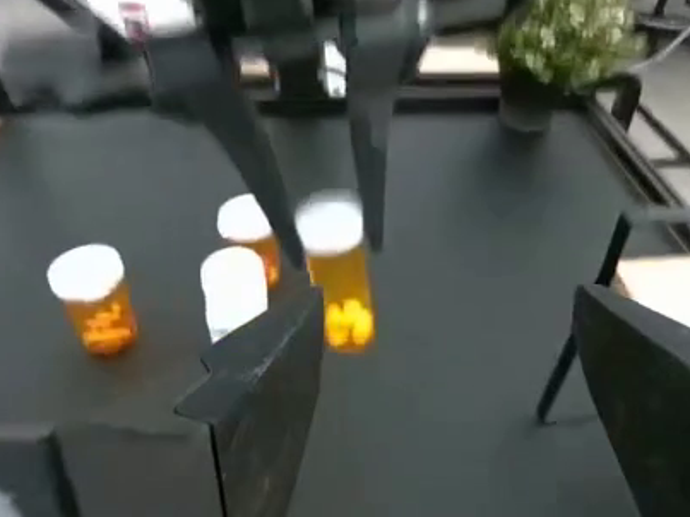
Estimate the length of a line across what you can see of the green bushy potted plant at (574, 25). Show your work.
Physical size ≈ 14.2 cm
Edges: (493, 36), (632, 18)
Size in the image = √((632 − 493)² + (36 − 18)²) = 140 px
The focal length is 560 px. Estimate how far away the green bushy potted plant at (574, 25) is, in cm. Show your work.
Depth = focal length × physical size ÷ size in the image = 560 × 14.2 ÷ 140 = 56.8 cm
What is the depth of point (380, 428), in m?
0.366
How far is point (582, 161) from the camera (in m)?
0.632
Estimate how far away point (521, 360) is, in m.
0.415
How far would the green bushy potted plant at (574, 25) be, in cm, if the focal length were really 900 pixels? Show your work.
Depth = focal length × physical size ÷ size in the image = 900 × 14.2 ÷ 140 = 91.3 cm
